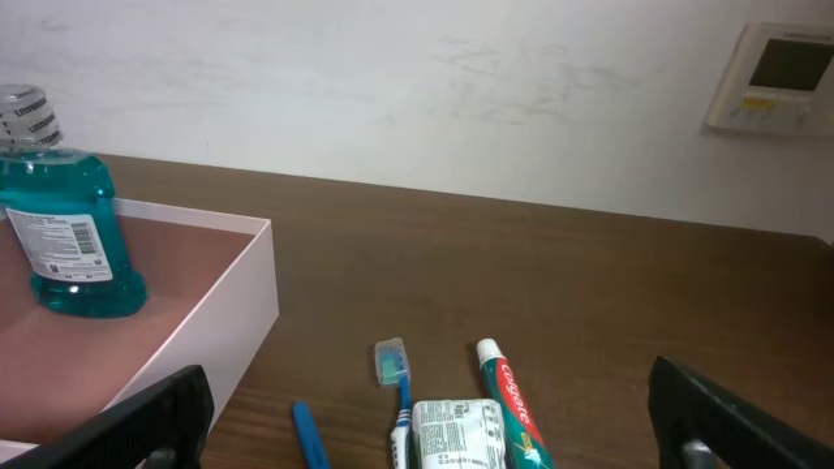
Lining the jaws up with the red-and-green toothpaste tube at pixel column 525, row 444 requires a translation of 6.8 centimeters right and 15.1 centimeters down.
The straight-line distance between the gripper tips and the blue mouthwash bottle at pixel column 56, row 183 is 30.4 centimeters.
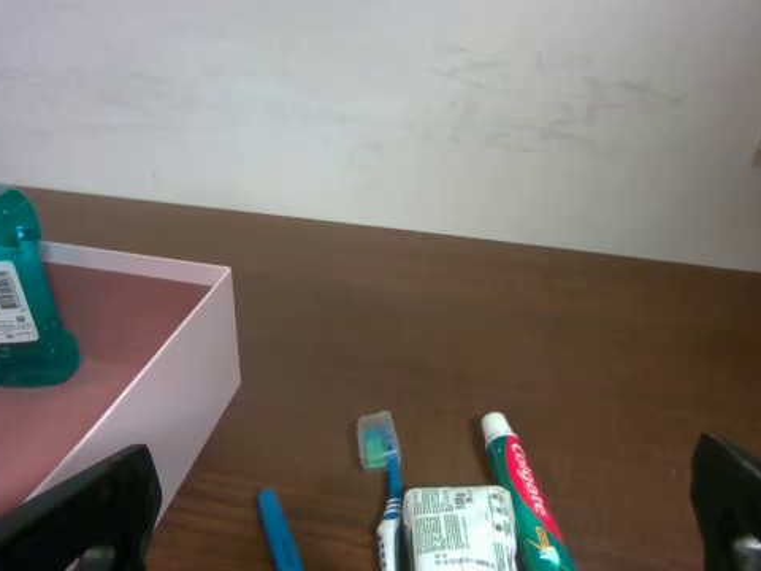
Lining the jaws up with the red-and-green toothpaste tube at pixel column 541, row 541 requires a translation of 6.8 centimeters right and 15.1 centimeters down.
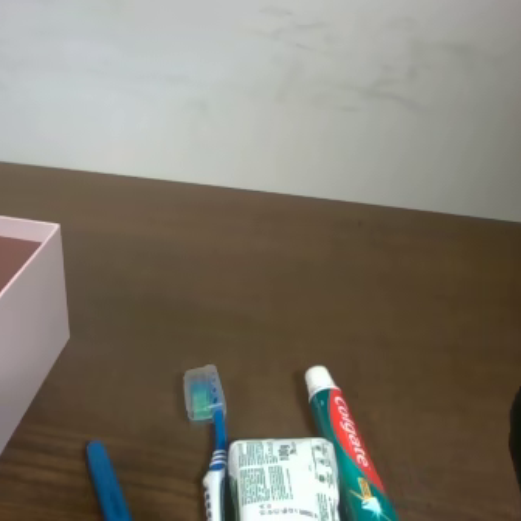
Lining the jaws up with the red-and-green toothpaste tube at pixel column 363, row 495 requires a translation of 6.7 centimeters right and 15.1 centimeters down.
